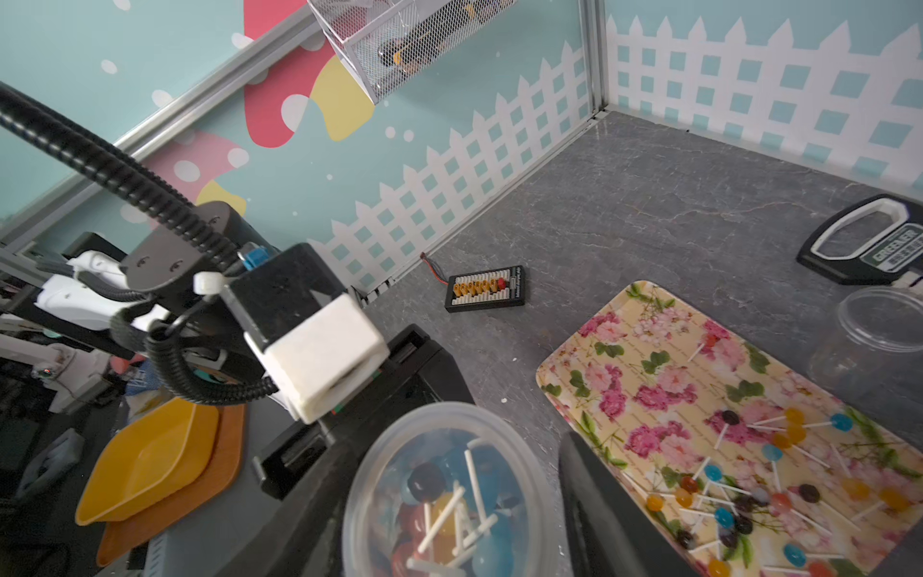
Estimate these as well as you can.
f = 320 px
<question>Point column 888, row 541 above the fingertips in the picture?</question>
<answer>no</answer>
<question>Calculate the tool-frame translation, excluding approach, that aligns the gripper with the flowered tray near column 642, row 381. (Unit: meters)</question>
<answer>0.233 right, then 0.199 down</answer>
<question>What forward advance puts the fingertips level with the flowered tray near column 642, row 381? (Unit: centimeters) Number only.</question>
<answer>24.8</answer>
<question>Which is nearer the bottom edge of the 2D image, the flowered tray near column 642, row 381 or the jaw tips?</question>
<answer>the jaw tips</answer>
